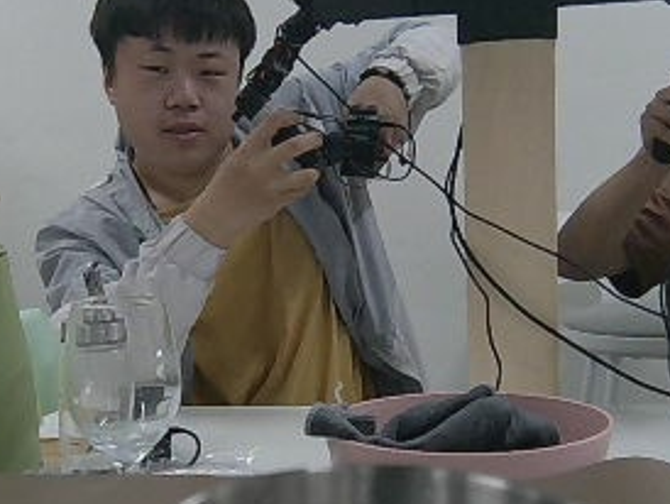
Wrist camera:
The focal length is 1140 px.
### Which one is less deep in the scene, the surface at column 253, row 468 or the surface at column 223, row 189? Answer in a sentence.
Of the two, the surface at column 253, row 468 and the surface at column 223, row 189, the one nearest the camera is the surface at column 253, row 468.

### Which one is less deep in the scene, the surface at column 551, row 184 or the surface at column 301, row 478? Answer in a sentence.
Of the two, the surface at column 551, row 184 and the surface at column 301, row 478, the one nearest the camera is the surface at column 301, row 478.

### Which one is less deep in the scene, the surface at column 502, row 267 or the surface at column 47, row 96? Answer in a sentence.
Of the two, the surface at column 502, row 267 and the surface at column 47, row 96, the one nearest the camera is the surface at column 502, row 267.

### Report the depth value at the surface at column 162, row 20. Answer in a sentence.
The surface at column 162, row 20 lies at roughly 125.6cm from the camera.

### Measure how far the surface at column 47, row 96 and the surface at column 502, row 267 are from each other. Answer in a sentence.
The surface at column 47, row 96 and the surface at column 502, row 267 are 169.5cm apart.

